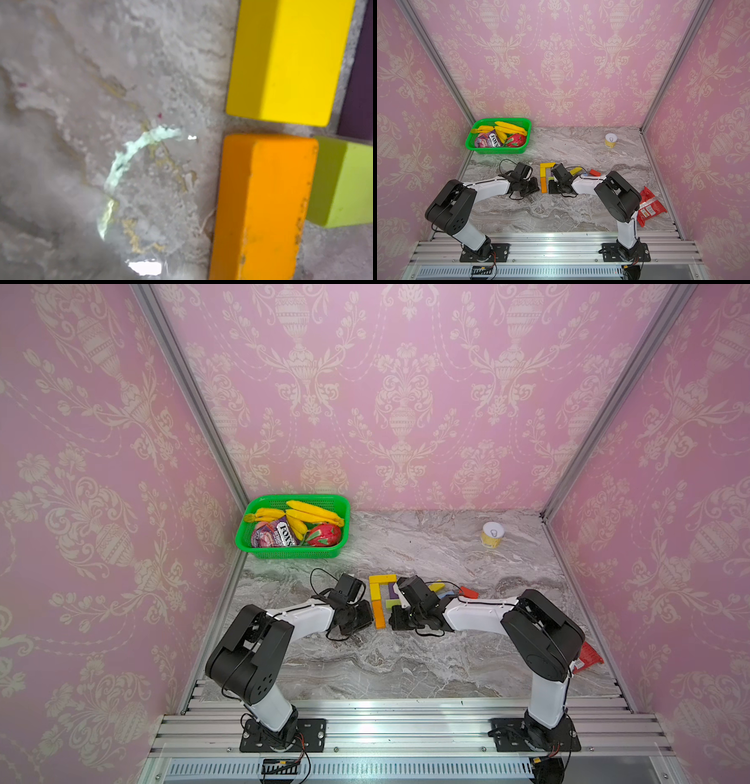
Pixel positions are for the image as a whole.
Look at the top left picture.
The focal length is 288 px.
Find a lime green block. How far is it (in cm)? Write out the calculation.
Location: (359, 182)
Endpoints: (354, 225), (368, 143)
Apparent size = sqrt((368 - 354)**2 + (225 - 143)**2) = 83 px
Real size ~ 3.0 cm
Depth = focal length * real size / apparent size = 288 * 3.0 / 83 = 10.4 cm
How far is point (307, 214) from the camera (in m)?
0.11
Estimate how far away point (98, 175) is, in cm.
7.2
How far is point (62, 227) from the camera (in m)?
0.07
